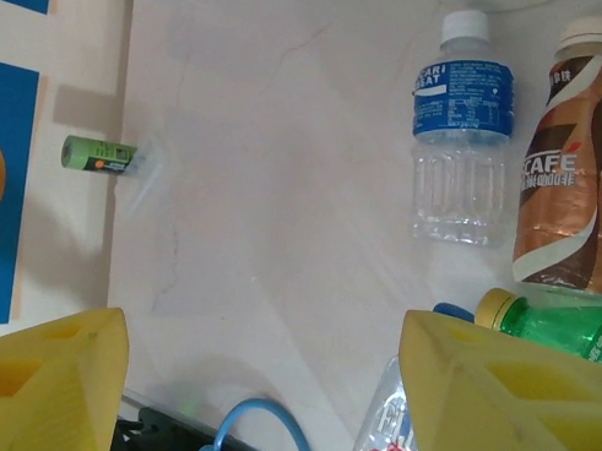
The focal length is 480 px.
How far apart are the fingertips and the blue-label bottle at (x=461, y=148)?
(A) 0.25m
(B) 0.05m
(C) 0.55m
(D) 0.11m
(A) 0.25m
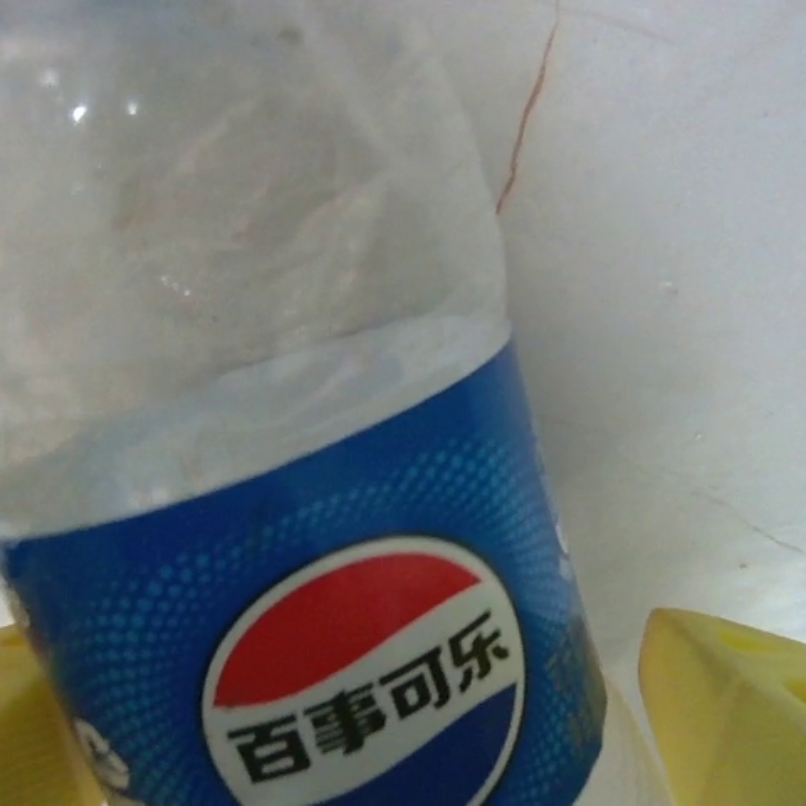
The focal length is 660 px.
How far apart are the fingertips and the glossy blue wrap label at (x=351, y=622)?
(A) 0.04m
(B) 0.02m
(A) 0.04m
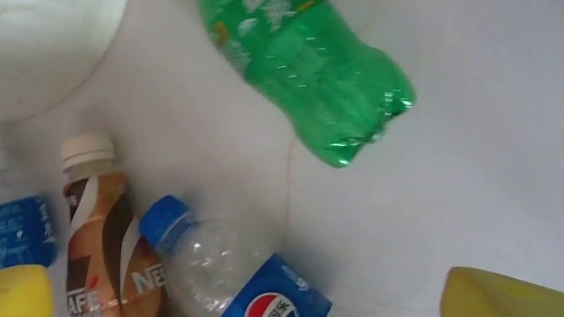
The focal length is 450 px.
How far apart are the fingertips and the Pepsi bottle at (x=267, y=316)?
(A) 0.14m
(B) 0.08m
(A) 0.14m
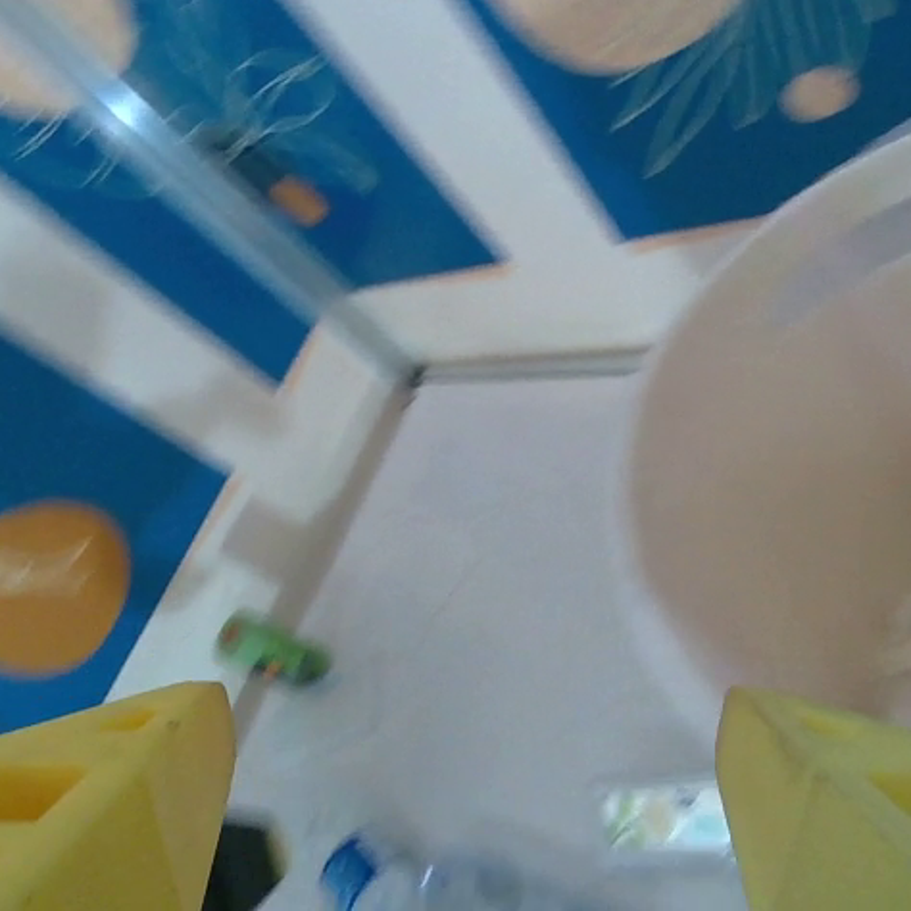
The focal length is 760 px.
How far apart are the fingertips and the bin at (x=854, y=471)?
(A) 0.13m
(B) 0.35m
(C) 0.21m
(B) 0.35m
